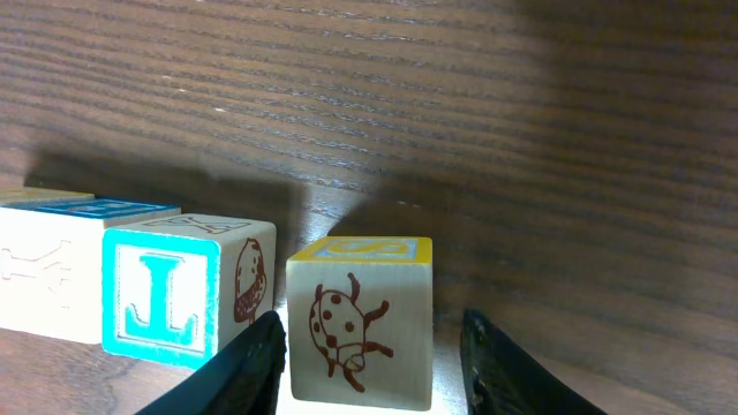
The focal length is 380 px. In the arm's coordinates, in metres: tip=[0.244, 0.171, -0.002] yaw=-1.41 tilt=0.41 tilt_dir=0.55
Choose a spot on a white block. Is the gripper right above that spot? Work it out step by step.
White block: pixel (50, 232)
Spot straight below the gripper: (364, 343)
Gap right in the image ≈ -0.071 m
Gap up in the image ≈ 0.029 m
Image right, in the arm's axes = (cos(yaw), sin(yaw)) = (cos(-1.41), sin(-1.41)) = (0.160, -0.987)
Image up, in the arm's axes = (-sin(yaw), cos(yaw)) = (0.987, 0.160)
Move = gap right × image right + gap up × image up = -0.071 × (0.160, -0.987) + 0.029 × (0.987, 0.160) = (0.017, 0.075) m
Target = tip + move = (0.244, 0.171) + (0.017, 0.075) = (0.261, 0.246) m
Length of the move = √(0.017² + 0.075²) = 0.077 m
Lined up (within 0.02 m)? 0.077 ≥ 0.02, so no
